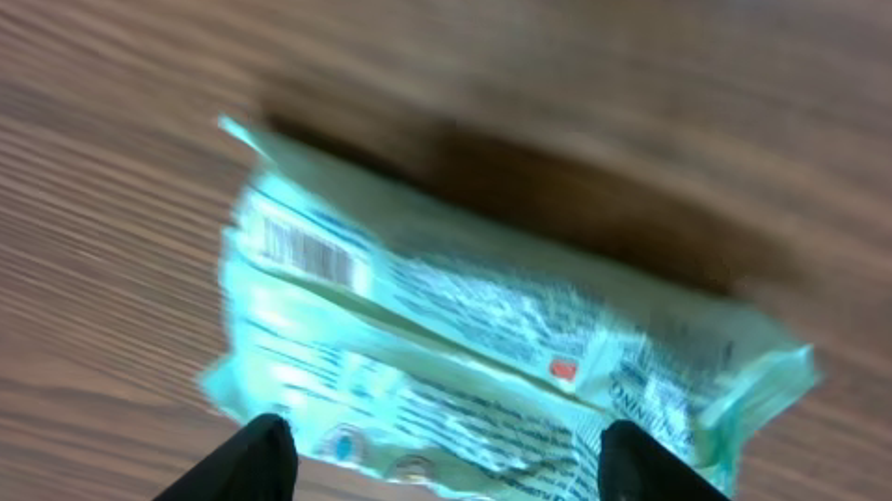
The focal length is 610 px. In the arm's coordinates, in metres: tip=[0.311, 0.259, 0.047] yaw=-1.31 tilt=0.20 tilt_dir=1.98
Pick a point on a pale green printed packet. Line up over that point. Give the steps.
Pale green printed packet: pixel (449, 343)
Where the gripper would land: (483, 328)
Gap right in the image ≈ -0.007 m
Gap up in the image ≈ -0.005 m
Image right, in the arm's axes = (cos(yaw), sin(yaw)) = (cos(-1.31), sin(-1.31)) = (0.258, -0.966)
Image up, in the arm's axes = (-sin(yaw), cos(yaw)) = (0.966, 0.258)
Move = gap right · image right + gap up · image up = -0.007 · (0.258, -0.966) + (-0.005) · (0.966, 0.258) = (-0.007, 0.005) m
Goal = tip + move = (0.311, 0.259) + (-0.007, 0.005) = (0.304, 0.264) m
Length of the move = √((-0.007)² + 0.005²) = 0.009 m
Lined up to begin with (within 0.02 m)? 0.009 < 0.02, so yes
